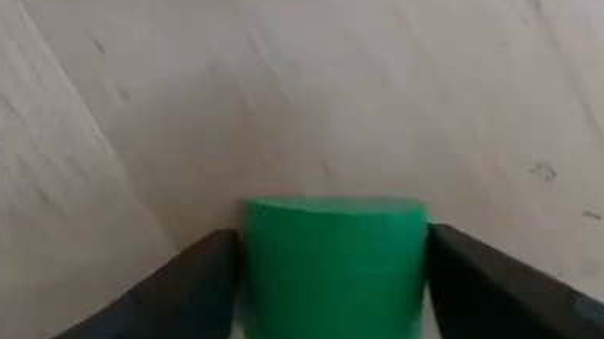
Question: How far is the small green block located at (331,277) from the end of the gripper fingers? Give it in metres.
Answer: 0.021 m

